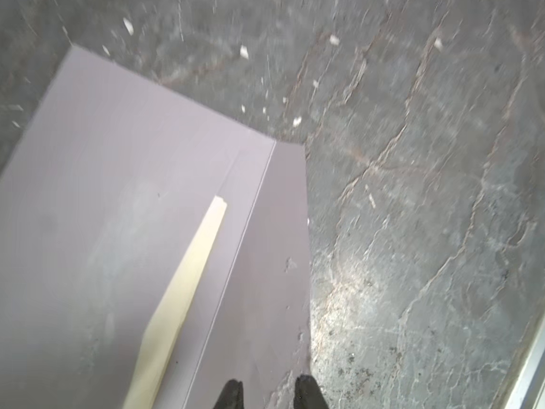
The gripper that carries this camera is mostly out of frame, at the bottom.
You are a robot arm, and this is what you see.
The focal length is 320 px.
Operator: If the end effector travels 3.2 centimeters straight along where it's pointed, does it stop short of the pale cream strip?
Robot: yes
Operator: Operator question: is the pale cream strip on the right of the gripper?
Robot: no
